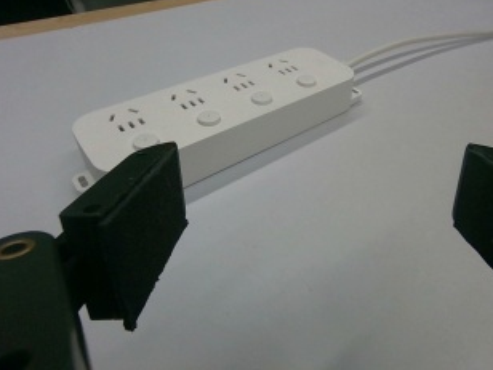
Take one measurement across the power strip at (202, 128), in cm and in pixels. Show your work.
Real span ~ 19.3 cm
Edge pixels: (88, 164), (352, 82)
Span in the image = sqrt((352 - 88)**2 + (164 - 82)**2) = 276 px
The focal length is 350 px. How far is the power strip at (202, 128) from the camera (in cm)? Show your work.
Distance from the camera = focal length * real span / span in the image = 350 * 19.3 / 276 = 24.5 cm
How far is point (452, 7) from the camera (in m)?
0.520
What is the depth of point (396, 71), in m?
0.356
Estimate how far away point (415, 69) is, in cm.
36.2
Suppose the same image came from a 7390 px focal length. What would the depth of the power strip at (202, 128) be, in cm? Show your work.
Distance from the camera = focal length * real span / span in the image = 7390 * 19.3 / 276 = 516.8 cm
